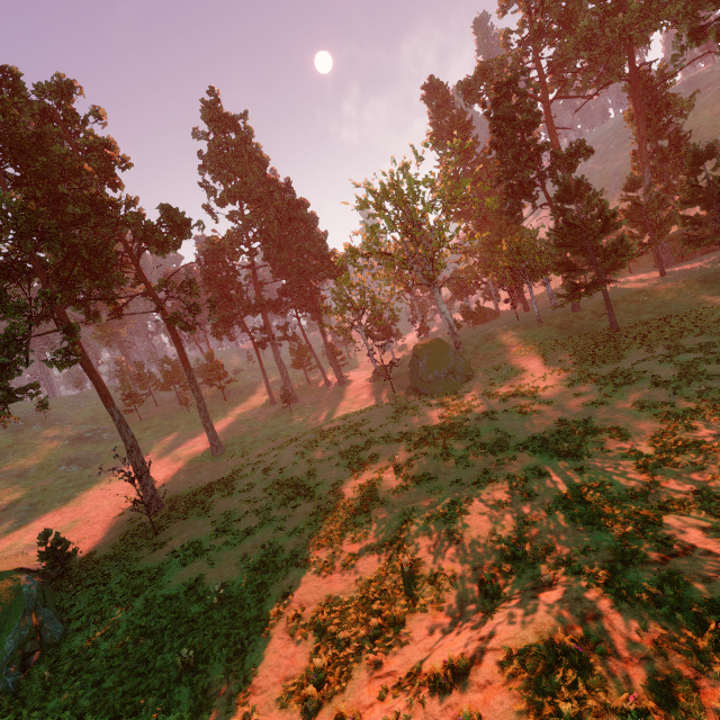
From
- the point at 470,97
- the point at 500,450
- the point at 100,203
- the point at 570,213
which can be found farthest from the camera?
the point at 470,97

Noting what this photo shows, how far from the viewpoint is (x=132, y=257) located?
110 ft

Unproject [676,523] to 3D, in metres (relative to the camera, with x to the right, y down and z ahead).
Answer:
(9.88, 5.10, 11.23)

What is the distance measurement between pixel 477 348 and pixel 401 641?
111ft

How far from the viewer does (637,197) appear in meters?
37.7

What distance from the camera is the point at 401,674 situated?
9.22 m

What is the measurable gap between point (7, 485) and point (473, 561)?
53.0 metres

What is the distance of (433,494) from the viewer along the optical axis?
58.5 feet

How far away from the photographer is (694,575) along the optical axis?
8.88 m

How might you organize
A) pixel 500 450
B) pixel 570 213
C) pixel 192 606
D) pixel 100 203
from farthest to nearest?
1. pixel 570 213
2. pixel 100 203
3. pixel 500 450
4. pixel 192 606

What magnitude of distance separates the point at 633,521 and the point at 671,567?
283 cm

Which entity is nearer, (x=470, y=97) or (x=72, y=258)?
(x=72, y=258)

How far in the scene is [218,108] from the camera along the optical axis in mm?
46750

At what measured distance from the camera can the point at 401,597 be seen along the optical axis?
479 inches

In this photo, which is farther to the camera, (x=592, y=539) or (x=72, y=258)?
(x=72, y=258)

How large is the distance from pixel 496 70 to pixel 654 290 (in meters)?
35.7

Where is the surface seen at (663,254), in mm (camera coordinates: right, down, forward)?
(37662, -13066, 44719)

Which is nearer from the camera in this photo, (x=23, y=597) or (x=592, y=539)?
(x=592, y=539)

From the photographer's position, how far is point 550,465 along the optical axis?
57.2 ft

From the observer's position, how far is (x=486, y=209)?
1932 inches

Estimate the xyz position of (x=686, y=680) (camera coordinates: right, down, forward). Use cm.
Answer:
(601, 589, 662)

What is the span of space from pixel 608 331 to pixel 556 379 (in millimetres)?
8939

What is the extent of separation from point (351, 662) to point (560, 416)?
59.5 feet
